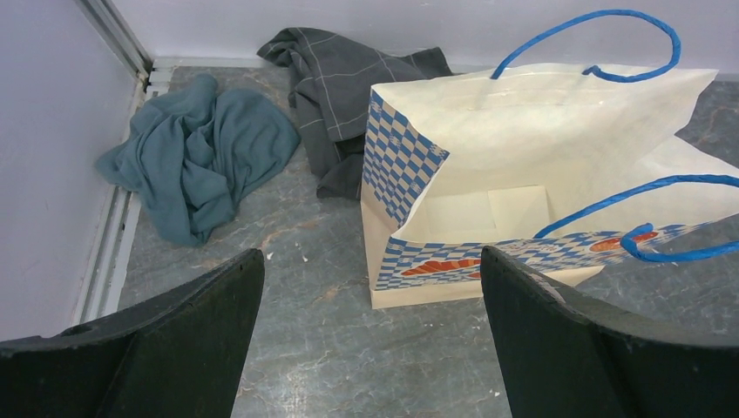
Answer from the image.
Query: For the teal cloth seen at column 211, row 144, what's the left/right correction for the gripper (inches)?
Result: left: 8.4 inches
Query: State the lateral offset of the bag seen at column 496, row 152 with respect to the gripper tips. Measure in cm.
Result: right: 13.4 centimeters
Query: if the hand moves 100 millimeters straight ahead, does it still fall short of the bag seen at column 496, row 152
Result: yep
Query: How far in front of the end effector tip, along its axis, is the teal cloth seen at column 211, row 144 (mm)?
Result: 302 millimeters
